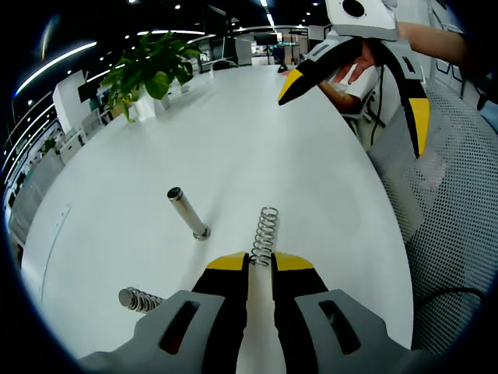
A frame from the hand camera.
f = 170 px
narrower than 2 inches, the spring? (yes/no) Yes.
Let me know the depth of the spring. About 5.5 inches.
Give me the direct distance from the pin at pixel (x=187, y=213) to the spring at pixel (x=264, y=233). About 2.7 inches.
